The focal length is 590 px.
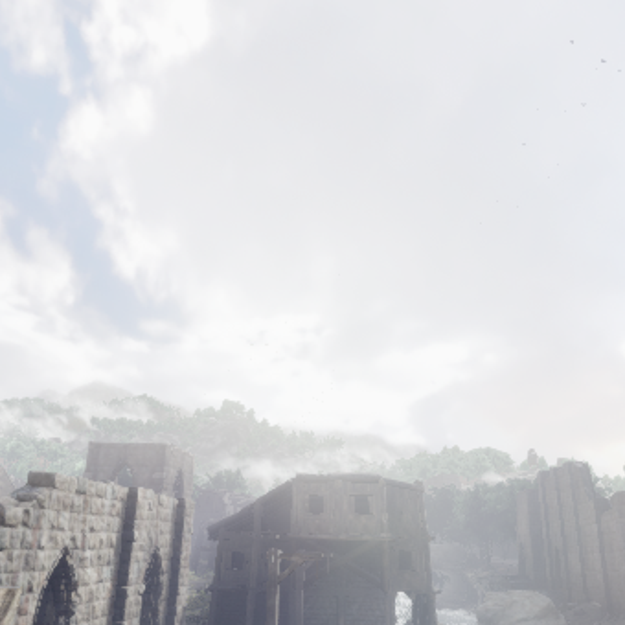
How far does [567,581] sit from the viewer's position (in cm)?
5532

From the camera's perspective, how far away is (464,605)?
2389 inches

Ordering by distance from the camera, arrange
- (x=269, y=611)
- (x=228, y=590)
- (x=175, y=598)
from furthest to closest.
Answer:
(x=228, y=590) > (x=175, y=598) > (x=269, y=611)

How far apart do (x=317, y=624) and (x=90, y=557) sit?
17278 millimetres

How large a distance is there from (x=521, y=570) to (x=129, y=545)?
6550 centimetres

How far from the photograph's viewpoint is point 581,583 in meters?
51.6

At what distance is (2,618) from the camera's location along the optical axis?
8.07 ft

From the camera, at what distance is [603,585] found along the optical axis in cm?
4695

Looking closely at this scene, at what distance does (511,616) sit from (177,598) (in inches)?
1311

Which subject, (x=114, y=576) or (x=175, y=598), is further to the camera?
(x=175, y=598)

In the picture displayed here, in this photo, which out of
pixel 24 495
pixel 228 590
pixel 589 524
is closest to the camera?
pixel 24 495

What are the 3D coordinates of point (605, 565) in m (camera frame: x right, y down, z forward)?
(24.16, 21.39, 47.43)

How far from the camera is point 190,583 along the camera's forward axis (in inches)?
1997

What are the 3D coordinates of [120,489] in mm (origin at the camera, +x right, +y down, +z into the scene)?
(-6138, 5868, 18348)

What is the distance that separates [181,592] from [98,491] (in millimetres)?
8267

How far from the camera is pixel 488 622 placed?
46.2 meters

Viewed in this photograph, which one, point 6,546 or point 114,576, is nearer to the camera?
point 6,546

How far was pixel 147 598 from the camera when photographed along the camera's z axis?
21.1 metres

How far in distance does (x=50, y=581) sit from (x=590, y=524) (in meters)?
48.9

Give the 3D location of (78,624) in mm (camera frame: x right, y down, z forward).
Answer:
(-6379, 8640, 15376)

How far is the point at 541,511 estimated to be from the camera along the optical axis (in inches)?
2497

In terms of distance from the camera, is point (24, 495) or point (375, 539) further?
point (375, 539)

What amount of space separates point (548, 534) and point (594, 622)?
15.7 m
